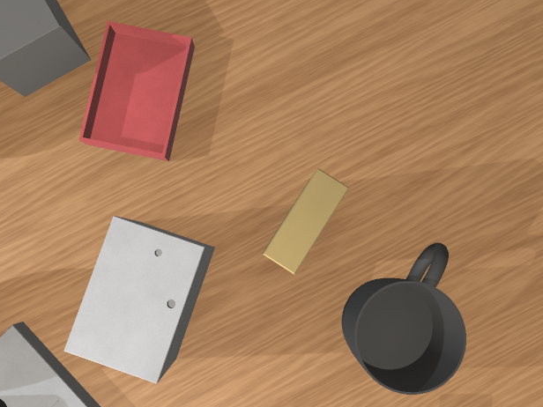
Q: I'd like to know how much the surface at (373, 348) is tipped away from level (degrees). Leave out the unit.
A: 0
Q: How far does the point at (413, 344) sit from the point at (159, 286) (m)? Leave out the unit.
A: 0.20
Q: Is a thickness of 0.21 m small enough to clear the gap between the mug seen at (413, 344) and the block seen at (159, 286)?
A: no
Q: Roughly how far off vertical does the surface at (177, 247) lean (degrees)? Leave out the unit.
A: 90
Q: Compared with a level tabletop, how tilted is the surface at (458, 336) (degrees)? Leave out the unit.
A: 90
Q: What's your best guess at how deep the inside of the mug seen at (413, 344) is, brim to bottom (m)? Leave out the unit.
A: 0.05
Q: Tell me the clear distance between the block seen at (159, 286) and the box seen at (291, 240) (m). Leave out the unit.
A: 0.04
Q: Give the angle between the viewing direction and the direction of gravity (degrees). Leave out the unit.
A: 6
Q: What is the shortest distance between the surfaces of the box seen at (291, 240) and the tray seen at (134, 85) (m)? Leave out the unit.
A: 0.10
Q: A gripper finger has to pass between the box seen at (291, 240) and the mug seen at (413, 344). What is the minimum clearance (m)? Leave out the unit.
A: 0.05
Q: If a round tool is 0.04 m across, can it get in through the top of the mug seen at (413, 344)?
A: yes
